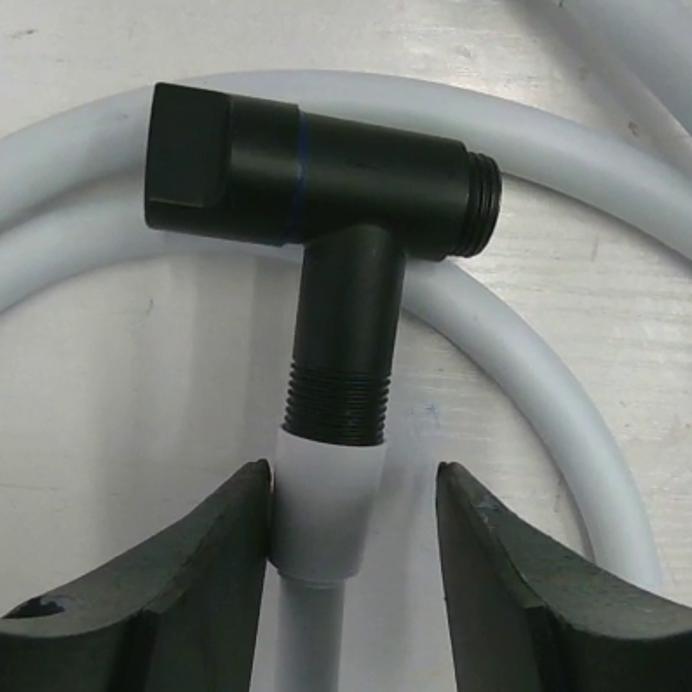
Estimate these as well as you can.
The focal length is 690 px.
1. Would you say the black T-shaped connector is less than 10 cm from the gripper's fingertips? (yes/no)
Yes.
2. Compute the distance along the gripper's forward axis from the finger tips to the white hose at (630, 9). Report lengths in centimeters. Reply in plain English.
7.3 cm from the fingertips.
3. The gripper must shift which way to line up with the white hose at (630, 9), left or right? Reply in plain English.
Right!
